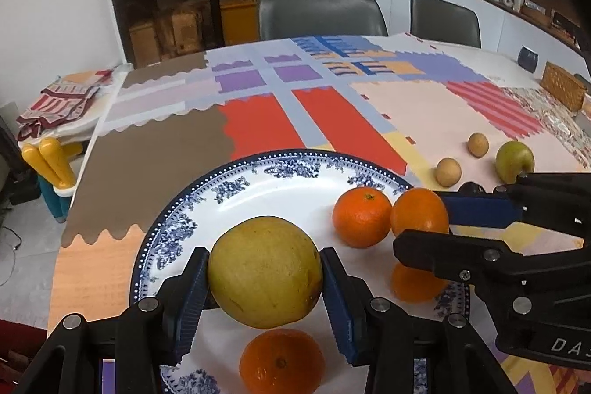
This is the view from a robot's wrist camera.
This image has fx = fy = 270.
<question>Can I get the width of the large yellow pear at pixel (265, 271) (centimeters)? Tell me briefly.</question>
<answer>About 4.5 cm.</answer>
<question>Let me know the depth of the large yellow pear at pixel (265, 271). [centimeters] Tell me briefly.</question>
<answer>Depth: 9.2 cm.</answer>
